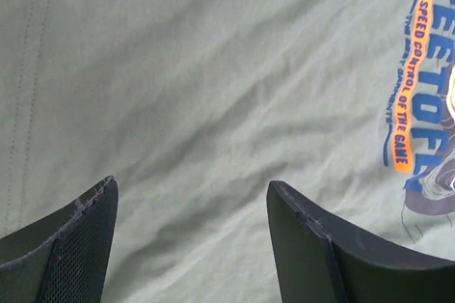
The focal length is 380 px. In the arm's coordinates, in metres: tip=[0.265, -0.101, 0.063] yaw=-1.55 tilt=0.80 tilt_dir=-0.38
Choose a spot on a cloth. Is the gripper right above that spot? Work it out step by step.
Cloth: at (199, 56)
Going straight down, the gripper lands at: (158, 161)
Offset right in the picture ≈ 0.022 m
Offset up in the picture ≈ 0.054 m
Picture right, in the arm's axes = (cos(yaw), sin(yaw)) = (cos(-1.55), sin(-1.55)) = (0.021, -1.000)
Picture up, in the arm's axes = (-sin(yaw), cos(yaw)) = (1.000, 0.021)
Move = offset right × picture right + offset up × picture up = 0.022 × (0.021, -1.000) + 0.054 × (1.000, 0.021) = (0.054, -0.021) m
New position = tip + move = (0.265, -0.101) + (0.054, -0.021) = (0.319, -0.122) m
Length of the move = √(0.054² + (-0.021)²) = 0.058 m
Lined up (within 0.02 m)? 0.058 ≥ 0.02, so no
